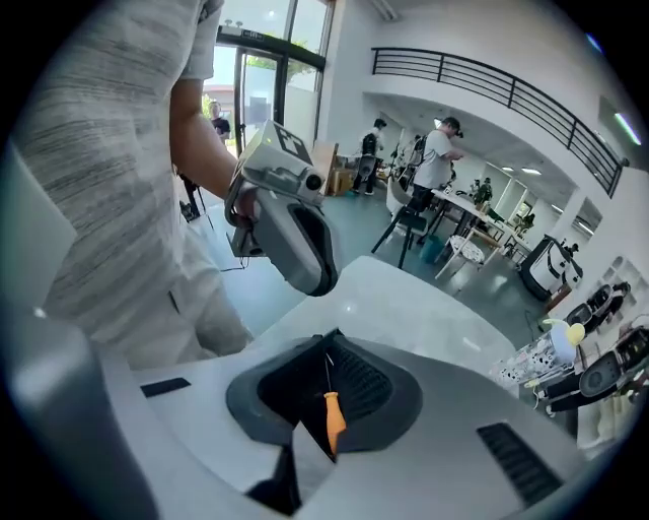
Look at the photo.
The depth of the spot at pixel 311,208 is seventeen centimetres.
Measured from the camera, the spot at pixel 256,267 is one hundred thirty-six centimetres away.
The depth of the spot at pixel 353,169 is three hundred nineteen centimetres.
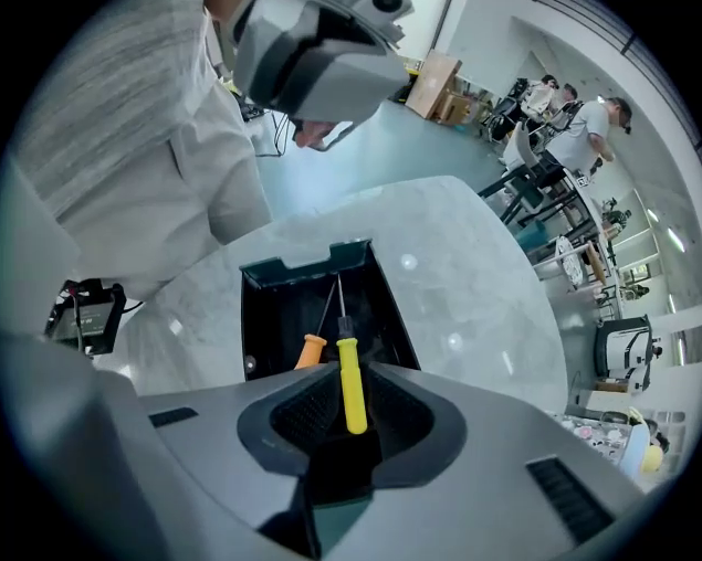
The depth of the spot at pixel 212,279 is twenty centimetres.
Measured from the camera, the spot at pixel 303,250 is twenty-two centimetres away.
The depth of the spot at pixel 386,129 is one hundred forty-four centimetres.
